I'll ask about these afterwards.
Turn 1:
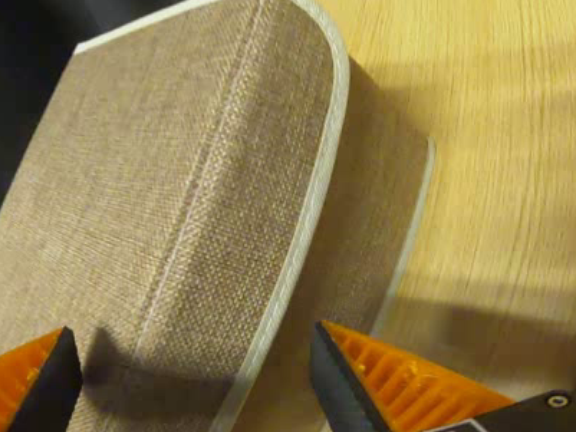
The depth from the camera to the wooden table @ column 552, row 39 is 259mm.
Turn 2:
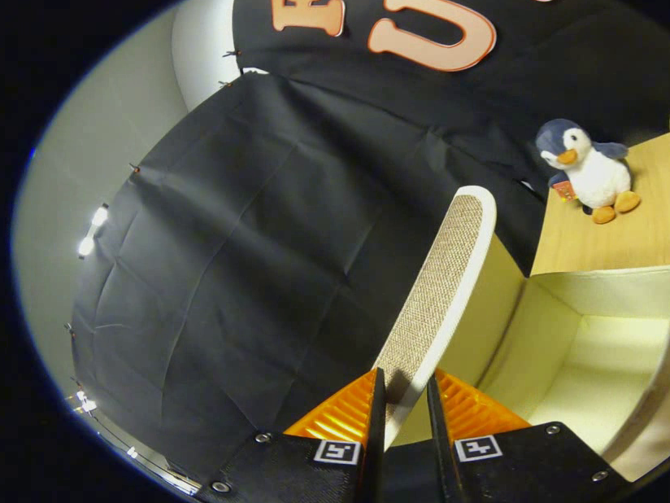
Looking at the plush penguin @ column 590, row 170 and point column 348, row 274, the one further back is point column 348, row 274.
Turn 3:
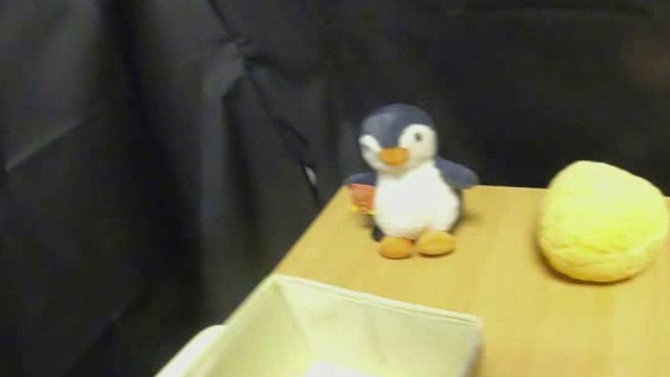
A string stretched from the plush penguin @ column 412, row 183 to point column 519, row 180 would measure 281mm.
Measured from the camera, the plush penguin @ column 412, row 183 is 539mm away.
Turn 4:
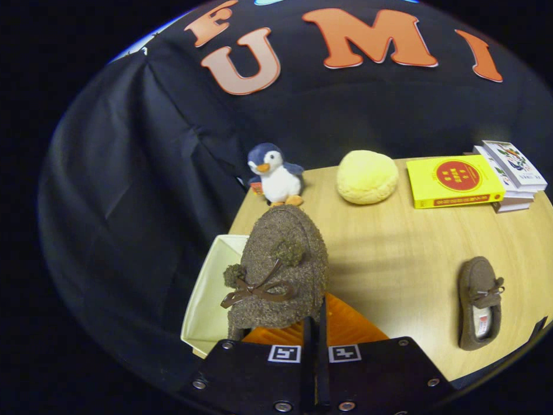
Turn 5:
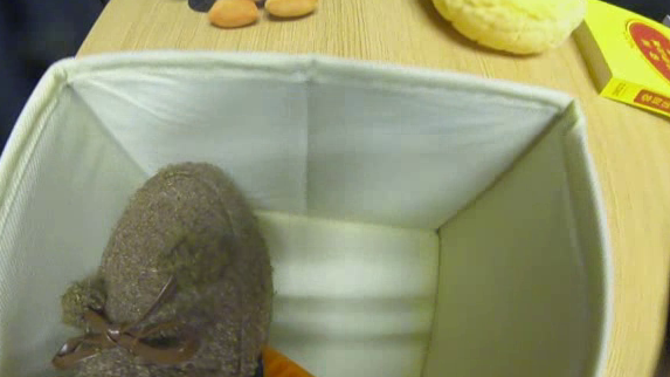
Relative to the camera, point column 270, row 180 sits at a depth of 196mm.
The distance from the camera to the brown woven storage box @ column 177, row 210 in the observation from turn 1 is 146mm.
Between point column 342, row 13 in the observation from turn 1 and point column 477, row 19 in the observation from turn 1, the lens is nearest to point column 477, row 19 in the observation from turn 1.
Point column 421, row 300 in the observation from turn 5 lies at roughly 236mm from the camera.
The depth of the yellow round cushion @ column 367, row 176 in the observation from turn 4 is 405mm.
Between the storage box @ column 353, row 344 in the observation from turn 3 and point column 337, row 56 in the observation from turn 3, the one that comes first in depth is the storage box @ column 353, row 344 in the observation from turn 3.
